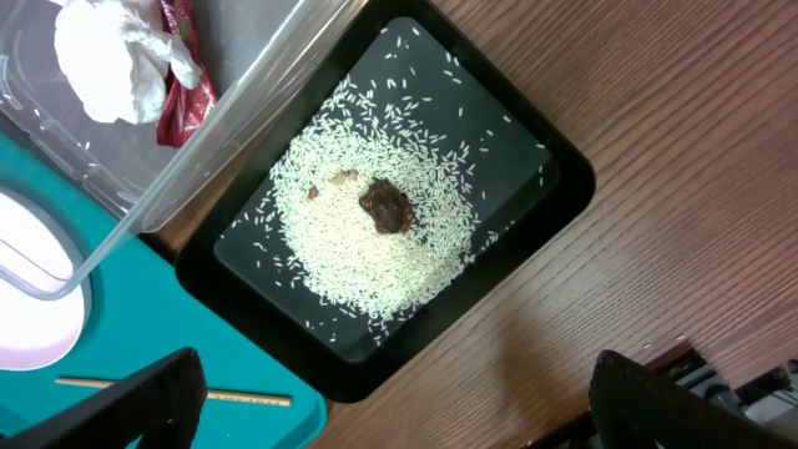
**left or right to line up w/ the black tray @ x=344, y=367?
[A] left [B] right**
A

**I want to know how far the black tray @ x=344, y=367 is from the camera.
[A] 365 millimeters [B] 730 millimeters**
A

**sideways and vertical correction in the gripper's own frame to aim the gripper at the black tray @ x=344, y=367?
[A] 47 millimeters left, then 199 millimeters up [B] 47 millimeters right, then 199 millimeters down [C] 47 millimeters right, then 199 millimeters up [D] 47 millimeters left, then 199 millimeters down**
D

